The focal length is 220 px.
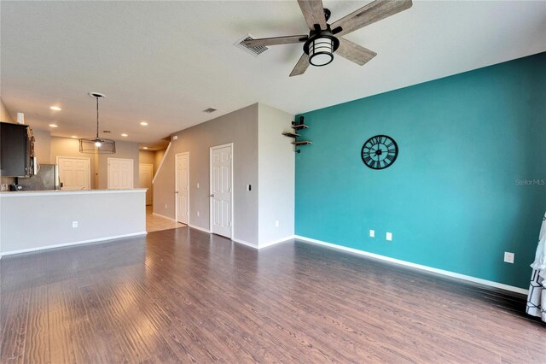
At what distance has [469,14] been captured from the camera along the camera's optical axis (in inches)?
76.4

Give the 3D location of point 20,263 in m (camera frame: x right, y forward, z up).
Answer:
(-3.96, 3.45, -1.28)

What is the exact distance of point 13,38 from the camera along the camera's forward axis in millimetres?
2232

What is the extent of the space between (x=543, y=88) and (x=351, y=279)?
320 centimetres

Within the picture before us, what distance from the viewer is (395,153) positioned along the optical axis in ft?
11.8

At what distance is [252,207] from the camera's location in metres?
4.35

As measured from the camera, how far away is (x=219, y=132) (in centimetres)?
510

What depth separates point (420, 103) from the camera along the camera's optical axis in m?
3.36

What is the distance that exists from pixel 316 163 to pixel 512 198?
286cm

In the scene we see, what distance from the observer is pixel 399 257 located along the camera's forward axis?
139 inches

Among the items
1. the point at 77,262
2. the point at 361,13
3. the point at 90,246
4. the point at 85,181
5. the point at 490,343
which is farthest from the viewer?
the point at 85,181

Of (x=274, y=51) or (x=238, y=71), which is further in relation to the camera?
(x=238, y=71)

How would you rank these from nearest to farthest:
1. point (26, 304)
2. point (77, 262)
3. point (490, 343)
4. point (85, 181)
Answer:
point (490, 343) < point (26, 304) < point (77, 262) < point (85, 181)

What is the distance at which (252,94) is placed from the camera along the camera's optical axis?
3783mm

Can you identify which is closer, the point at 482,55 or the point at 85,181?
the point at 482,55

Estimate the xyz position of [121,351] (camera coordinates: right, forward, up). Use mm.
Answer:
(-1185, 1722, -1325)

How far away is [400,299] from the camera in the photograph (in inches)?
99.2

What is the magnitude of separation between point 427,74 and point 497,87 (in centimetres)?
81

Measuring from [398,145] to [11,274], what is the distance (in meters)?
5.98

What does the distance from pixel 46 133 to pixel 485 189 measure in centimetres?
997

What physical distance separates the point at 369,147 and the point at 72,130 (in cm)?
790

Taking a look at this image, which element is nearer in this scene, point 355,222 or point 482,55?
point 482,55

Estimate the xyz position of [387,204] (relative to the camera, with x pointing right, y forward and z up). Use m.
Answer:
(1.92, 3.68, -0.38)
